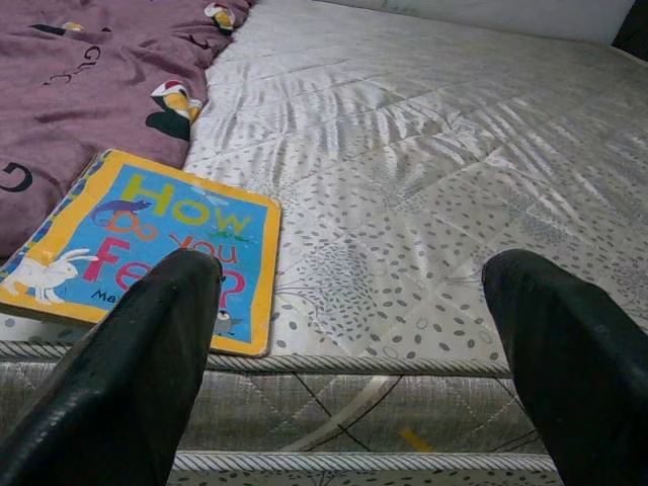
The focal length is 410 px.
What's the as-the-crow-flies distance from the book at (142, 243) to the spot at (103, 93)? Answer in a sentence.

I get 0.288 m.

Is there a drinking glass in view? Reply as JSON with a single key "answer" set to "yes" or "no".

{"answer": "no"}

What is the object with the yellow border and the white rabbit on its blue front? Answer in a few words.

A children's book

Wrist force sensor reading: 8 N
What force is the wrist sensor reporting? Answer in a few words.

8 N

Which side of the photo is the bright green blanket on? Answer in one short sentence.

The blanket is on the left, but it is a dusky purple rather than bright green.

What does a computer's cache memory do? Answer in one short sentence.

It keeps recently or often used data close to the processor so it can be reached faster.

